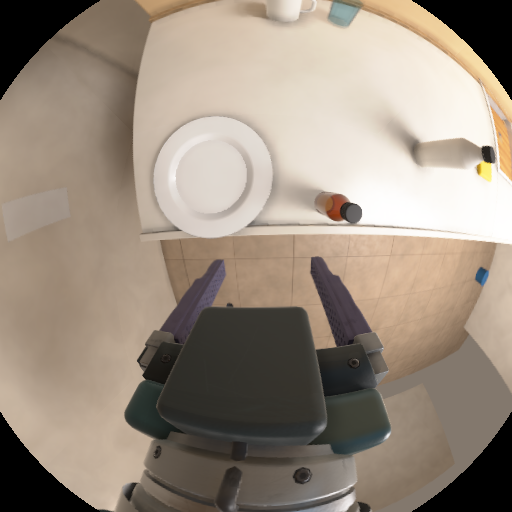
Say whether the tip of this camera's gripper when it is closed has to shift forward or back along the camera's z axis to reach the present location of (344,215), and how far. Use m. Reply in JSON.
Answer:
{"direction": "forward", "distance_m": 0.053}

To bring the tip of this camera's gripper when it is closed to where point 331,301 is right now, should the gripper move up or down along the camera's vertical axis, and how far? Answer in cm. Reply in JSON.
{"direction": "down", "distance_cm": 1.8}

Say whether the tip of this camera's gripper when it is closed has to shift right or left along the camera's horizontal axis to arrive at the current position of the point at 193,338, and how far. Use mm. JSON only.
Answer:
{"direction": "left", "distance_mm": 26}

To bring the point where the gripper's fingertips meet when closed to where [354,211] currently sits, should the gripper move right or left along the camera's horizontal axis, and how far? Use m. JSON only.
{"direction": "right", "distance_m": 0.122}

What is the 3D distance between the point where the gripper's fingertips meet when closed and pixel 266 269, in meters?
1.249

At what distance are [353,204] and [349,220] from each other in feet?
0.075

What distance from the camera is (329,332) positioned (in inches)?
64.34

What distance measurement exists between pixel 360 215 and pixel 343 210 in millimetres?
25

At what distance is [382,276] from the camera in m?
1.360

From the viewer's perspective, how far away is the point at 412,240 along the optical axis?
1.206m

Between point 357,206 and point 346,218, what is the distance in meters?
0.023

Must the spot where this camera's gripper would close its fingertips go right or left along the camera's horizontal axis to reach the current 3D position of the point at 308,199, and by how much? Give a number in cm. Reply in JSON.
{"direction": "right", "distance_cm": 9.7}

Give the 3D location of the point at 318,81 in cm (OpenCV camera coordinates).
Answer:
(13.4, -37.3, 24.0)

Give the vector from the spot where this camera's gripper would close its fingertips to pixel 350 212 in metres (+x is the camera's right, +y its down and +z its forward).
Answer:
(0.116, -0.068, 0.047)

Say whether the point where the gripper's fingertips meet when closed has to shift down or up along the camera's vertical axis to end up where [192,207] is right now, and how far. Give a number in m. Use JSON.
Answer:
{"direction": "up", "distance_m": 0.114}

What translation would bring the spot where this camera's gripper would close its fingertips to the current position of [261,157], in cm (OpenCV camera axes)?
(0.0, -19.6, 13.9)

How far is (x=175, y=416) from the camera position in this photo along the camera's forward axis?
0.067 ft

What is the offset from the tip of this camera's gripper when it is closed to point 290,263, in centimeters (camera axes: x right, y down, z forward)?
(25.6, 4.8, 121.0)

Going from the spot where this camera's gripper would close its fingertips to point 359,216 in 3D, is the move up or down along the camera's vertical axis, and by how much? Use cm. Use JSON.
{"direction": "up", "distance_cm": 6.4}

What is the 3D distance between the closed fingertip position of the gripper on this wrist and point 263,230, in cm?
21.0
